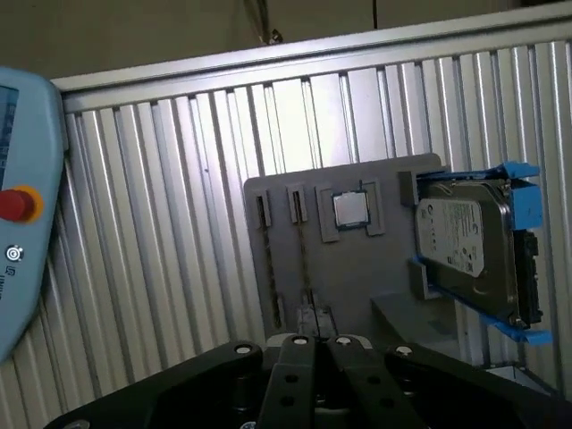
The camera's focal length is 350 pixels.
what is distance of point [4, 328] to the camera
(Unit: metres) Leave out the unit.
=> 0.350
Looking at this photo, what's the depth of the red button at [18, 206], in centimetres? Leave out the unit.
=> 32.0
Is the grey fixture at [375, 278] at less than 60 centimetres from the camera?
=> yes
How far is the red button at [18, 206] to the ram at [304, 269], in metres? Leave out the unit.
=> 0.277
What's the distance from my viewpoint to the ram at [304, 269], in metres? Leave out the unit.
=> 0.371
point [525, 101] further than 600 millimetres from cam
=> no
